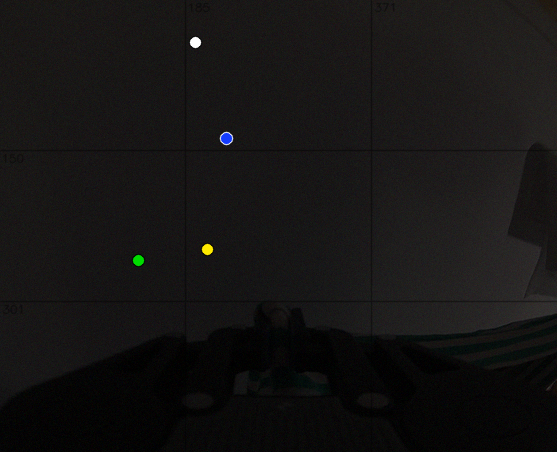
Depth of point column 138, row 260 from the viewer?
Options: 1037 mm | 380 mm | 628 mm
380 mm
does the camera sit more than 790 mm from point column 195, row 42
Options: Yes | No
No
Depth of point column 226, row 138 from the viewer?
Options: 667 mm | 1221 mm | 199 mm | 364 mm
364 mm
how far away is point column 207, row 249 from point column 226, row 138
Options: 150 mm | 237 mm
150 mm
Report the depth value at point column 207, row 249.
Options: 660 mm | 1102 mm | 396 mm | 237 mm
396 mm
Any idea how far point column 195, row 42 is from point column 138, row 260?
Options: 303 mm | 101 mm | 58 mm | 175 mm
303 mm
